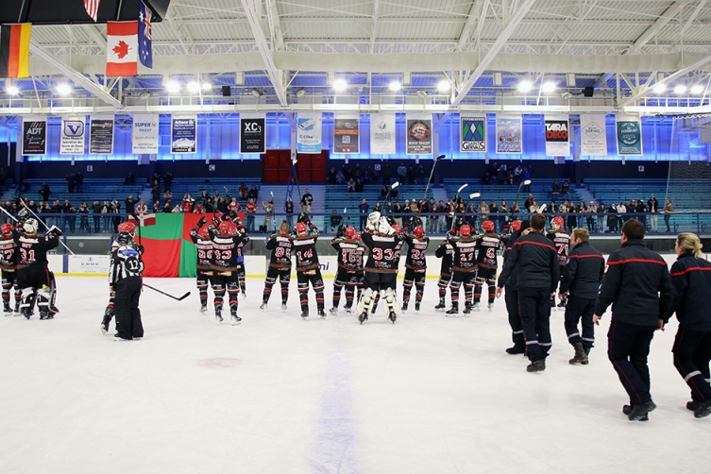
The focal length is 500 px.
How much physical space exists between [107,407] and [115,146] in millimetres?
29734

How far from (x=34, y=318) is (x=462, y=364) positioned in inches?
288

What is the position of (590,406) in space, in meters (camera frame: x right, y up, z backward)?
(1.96, -1.41, -4.16)

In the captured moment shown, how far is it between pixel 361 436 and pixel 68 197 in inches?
1156

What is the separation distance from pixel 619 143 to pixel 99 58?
60.9ft

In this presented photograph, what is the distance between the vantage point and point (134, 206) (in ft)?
72.8

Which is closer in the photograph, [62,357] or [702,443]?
[702,443]

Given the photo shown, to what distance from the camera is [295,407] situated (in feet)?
13.4

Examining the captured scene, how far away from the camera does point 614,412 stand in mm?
4003

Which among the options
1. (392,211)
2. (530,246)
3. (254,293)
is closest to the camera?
(530,246)

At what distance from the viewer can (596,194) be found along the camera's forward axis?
28283 millimetres

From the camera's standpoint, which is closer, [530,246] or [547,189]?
[530,246]

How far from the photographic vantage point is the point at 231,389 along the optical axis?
15.0 feet

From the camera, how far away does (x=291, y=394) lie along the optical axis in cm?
443

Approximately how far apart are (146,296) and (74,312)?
7.54ft

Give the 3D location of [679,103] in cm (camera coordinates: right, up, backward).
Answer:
(1598, 659, -2477)

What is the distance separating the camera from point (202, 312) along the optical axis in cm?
921

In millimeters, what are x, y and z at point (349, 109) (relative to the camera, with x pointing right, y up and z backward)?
(-238, 5384, -21199)

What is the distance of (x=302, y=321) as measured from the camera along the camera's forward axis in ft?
27.7

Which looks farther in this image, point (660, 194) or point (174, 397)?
point (660, 194)

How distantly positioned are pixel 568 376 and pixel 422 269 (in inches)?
176

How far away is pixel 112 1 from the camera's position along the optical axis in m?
8.49

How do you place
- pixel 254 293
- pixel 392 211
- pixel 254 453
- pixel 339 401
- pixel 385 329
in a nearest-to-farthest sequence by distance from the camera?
1. pixel 254 453
2. pixel 339 401
3. pixel 385 329
4. pixel 254 293
5. pixel 392 211
